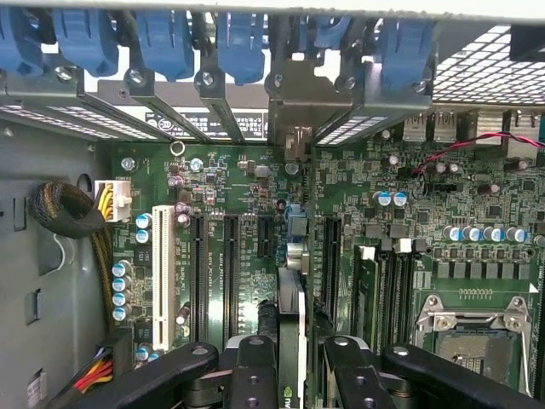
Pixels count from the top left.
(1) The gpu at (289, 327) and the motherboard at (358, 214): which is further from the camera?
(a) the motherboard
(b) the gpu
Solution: a
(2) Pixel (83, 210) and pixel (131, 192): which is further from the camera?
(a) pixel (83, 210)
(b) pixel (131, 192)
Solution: b
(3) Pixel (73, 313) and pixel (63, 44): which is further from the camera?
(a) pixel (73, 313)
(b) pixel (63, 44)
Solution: a
